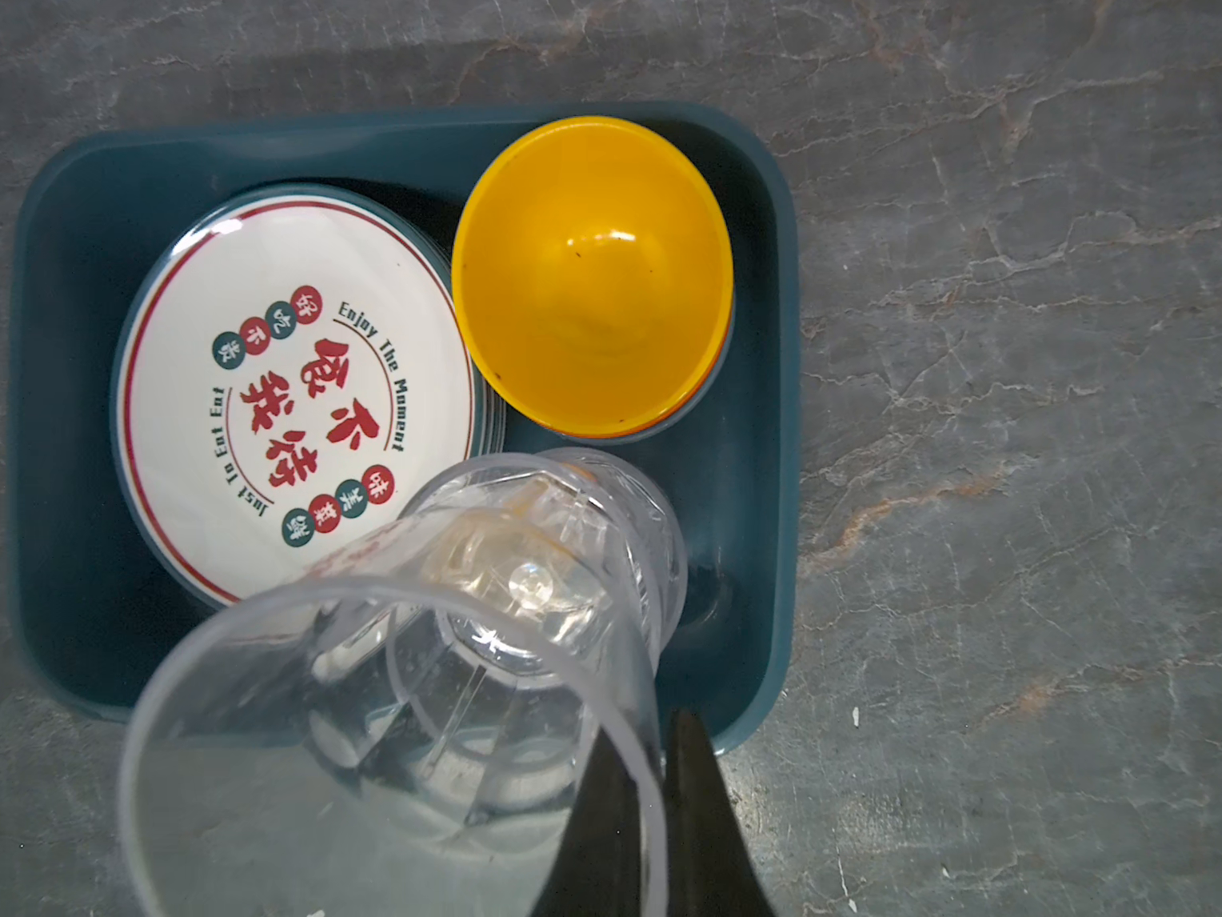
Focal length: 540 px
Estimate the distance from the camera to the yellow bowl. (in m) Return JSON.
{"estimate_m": 0.237}
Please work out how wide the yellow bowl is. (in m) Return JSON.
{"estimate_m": 0.110}
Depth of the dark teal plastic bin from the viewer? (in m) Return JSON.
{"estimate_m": 0.259}
